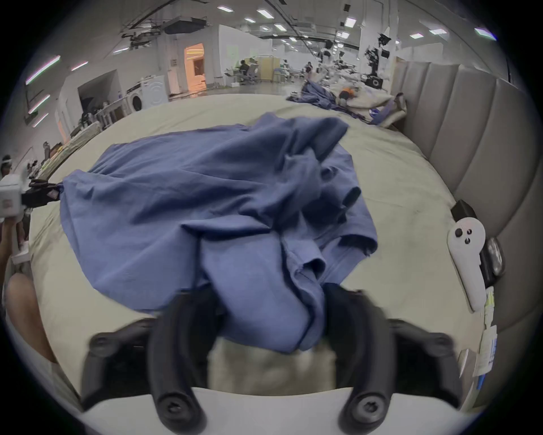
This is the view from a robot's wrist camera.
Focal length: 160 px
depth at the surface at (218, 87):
4.821 m
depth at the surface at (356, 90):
0.479 m
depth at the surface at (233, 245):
0.116 m
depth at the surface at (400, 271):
0.116 m
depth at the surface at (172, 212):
0.143 m
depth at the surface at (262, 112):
0.407 m
